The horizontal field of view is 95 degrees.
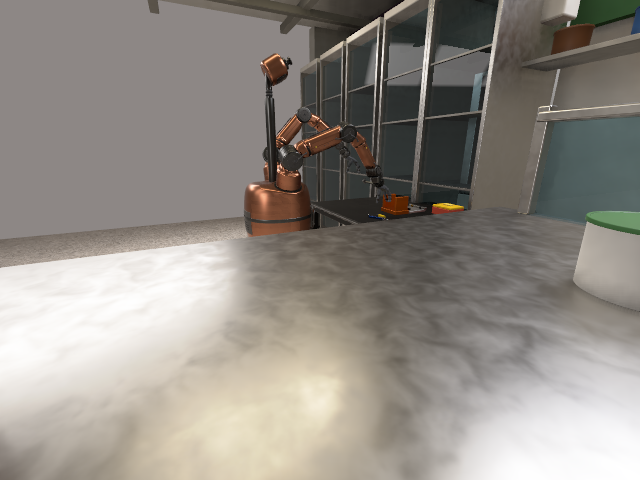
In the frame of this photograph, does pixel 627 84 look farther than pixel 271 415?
Yes

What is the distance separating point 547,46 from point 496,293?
2.208 m

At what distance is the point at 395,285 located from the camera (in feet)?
1.962

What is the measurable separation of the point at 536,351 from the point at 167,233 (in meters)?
4.961

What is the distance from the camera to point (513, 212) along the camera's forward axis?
1268 millimetres

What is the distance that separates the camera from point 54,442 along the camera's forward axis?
280mm

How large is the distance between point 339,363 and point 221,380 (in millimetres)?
147

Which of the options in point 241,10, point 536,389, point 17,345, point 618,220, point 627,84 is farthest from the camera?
point 241,10

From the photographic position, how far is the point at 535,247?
82.3 centimetres

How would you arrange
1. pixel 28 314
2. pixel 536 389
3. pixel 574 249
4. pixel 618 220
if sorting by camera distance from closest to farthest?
pixel 536 389 → pixel 28 314 → pixel 618 220 → pixel 574 249

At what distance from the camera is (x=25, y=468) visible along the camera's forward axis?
0.844ft

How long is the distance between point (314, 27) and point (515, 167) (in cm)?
375.0

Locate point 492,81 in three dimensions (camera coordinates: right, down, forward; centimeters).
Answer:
(104.8, -96.3, 178.0)

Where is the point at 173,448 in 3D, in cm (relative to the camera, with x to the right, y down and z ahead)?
(-13.7, 19.5, 27.4)

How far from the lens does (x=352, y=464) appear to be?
10.24 inches

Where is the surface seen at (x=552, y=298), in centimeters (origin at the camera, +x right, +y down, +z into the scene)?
(43.2, 10.9, 54.5)

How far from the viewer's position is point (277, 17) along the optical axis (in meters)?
4.029

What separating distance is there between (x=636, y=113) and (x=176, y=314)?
1366 mm

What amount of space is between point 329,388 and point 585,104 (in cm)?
283.4

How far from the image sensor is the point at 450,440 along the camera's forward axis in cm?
28.1

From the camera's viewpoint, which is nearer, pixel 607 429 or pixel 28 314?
pixel 607 429

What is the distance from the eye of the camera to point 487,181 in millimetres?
2003
